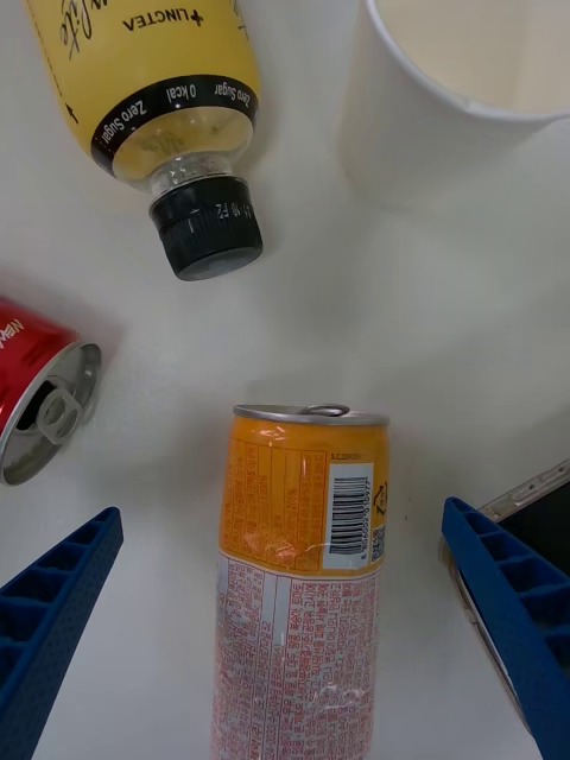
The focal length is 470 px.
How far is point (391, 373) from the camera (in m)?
0.18
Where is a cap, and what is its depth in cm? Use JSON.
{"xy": [207, 228], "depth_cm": 13.6}
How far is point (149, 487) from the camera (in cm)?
17.9
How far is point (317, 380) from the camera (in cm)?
18.3
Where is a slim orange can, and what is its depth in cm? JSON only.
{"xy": [303, 526], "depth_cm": 13.1}
